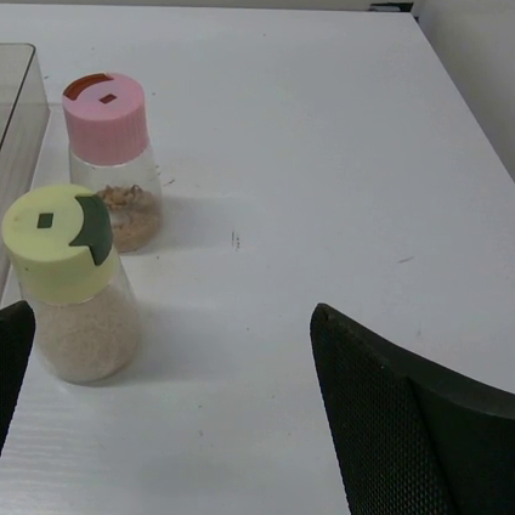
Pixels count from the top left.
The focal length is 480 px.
[request] So is the pink-capped bottle at (103, 103) left of the fingers, or right of them?
[reply] left
[request] Euclidean distance, fingertips → the yellow-capped bottle at (58, 237) in mm?
[reply] 77 millimetres
